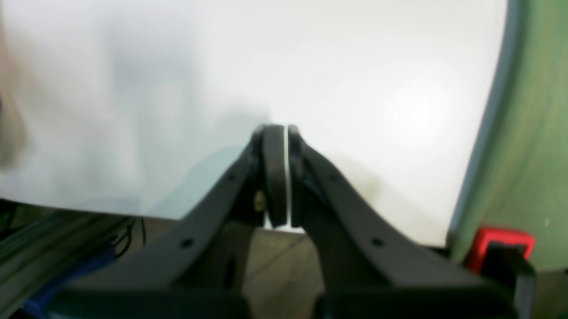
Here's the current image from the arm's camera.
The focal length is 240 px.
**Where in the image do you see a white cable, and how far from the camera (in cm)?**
Not in this picture

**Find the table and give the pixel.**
(354, 66)

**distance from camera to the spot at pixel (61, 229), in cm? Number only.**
31.3

